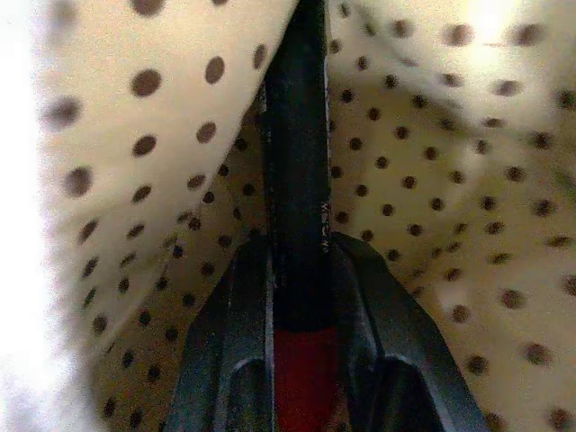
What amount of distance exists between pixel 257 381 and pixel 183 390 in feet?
0.040

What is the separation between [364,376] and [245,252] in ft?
0.123

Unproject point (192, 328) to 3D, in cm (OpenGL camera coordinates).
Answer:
(-1.7, -2.1, -6.5)

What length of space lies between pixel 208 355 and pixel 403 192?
0.074 meters

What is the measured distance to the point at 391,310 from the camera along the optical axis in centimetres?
6.8

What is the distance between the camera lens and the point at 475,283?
0.283 feet

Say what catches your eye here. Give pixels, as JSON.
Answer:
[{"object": "red marker", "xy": [297, 377]}]

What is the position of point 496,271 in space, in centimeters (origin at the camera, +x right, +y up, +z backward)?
(5.2, -1.4, -8.5)

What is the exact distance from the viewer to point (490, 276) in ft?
0.280

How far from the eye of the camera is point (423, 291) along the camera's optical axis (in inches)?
3.81

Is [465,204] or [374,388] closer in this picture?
[374,388]

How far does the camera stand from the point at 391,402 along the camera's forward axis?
0.203 feet

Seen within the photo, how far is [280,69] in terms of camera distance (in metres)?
0.077

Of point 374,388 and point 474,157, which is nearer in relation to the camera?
point 374,388

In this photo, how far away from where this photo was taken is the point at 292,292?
9.0 centimetres

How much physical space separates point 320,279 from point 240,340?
0.033 m

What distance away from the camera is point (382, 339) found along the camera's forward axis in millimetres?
62

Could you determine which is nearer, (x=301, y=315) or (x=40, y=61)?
(x=40, y=61)
